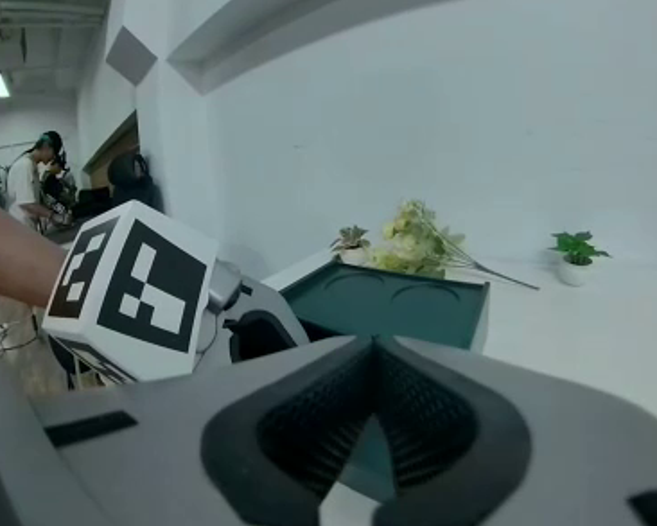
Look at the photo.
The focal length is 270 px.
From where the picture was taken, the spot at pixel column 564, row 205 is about 38.1 cm away.
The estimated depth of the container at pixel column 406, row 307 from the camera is 30.2 cm.
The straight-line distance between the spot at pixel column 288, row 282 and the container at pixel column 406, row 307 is 32.2 cm.
